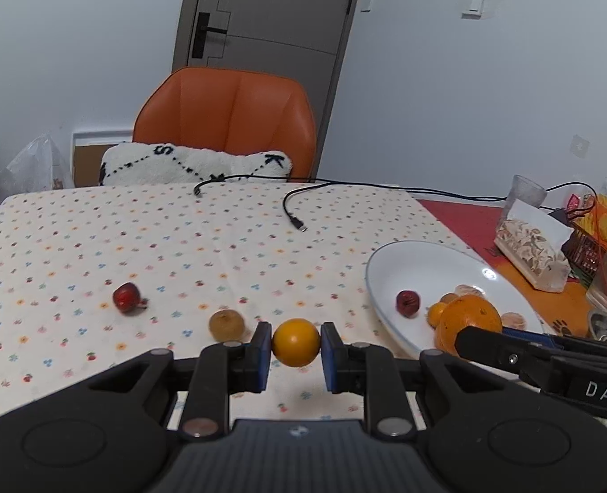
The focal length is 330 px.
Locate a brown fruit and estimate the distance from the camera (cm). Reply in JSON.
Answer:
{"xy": [225, 325], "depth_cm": 23.9}

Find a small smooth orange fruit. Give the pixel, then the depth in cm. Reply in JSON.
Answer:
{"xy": [296, 340], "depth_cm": 13.5}

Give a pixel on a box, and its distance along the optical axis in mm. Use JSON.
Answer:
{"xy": [532, 248], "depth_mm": 449}

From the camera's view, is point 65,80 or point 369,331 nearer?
point 369,331

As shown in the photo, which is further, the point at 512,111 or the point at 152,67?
the point at 152,67

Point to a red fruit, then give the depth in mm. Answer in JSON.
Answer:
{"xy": [127, 297], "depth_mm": 240}

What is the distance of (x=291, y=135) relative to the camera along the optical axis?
0.81 meters

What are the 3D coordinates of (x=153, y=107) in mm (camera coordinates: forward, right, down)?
(747, -388, -364)

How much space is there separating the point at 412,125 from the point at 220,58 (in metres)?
0.97

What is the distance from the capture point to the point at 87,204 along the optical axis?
38.0 centimetres

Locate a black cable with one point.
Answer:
(293, 218)

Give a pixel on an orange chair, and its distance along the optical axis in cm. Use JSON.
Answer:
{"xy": [230, 113], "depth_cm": 84.3}

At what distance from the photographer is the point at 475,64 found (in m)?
0.92

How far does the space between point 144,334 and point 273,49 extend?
5.418 feet

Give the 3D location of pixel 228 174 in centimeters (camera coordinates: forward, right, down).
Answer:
(78.0, -18.2, -17.6)

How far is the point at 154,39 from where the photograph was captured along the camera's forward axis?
123.3 cm

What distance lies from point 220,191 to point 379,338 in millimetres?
324

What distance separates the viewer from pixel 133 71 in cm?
127.6

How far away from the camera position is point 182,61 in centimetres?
134.3

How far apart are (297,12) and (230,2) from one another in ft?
1.18

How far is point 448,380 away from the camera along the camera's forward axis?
0.08 m

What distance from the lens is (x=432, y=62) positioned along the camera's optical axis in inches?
42.93

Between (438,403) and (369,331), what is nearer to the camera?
(438,403)
